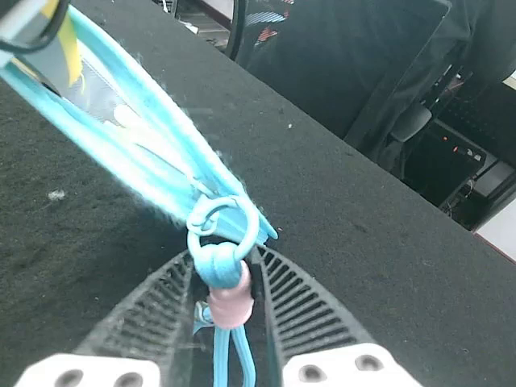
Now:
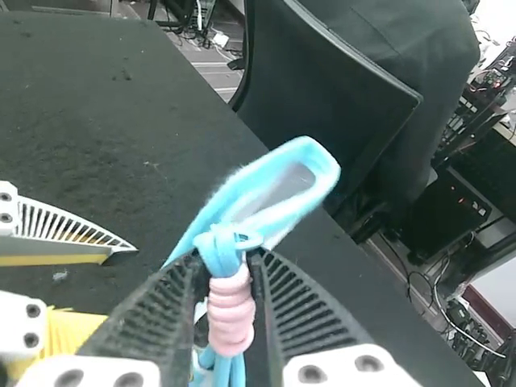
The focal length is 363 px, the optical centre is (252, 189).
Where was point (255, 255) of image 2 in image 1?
on the gripper
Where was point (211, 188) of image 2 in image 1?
[210, 117]
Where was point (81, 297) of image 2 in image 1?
[84, 220]
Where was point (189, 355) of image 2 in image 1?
on the gripper
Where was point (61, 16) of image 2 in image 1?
out of view
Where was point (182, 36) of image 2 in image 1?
hidden
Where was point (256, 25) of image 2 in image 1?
out of view
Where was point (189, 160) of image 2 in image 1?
[181, 94]
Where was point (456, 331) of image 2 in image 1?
hidden
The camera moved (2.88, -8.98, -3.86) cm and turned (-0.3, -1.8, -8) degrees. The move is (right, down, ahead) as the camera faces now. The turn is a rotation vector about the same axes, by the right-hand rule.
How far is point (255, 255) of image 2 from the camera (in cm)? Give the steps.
Same point in image 1: it moves with the camera, so can't triangulate
Depth ≈ 12.4 cm
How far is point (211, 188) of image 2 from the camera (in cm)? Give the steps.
Same point in image 1: (210, 117)
Lens distortion: small
With the camera's turn undone = (210, 117) rotated by (0.3, 1.8, 8) degrees = (232, 111)
Parallax in y = 111 - 188 = -77 px
Pixels from centre = 111 - 189 = -78 px
Depth = (focal length · move down - pixels from centre · move ahead) / parallax = (363 · (-8.98) - (-78) · (-3.86)) / (-77) = (-3259.74 - 301.08) / (-77) = -3560.82 / (-77) = 46.2 cm
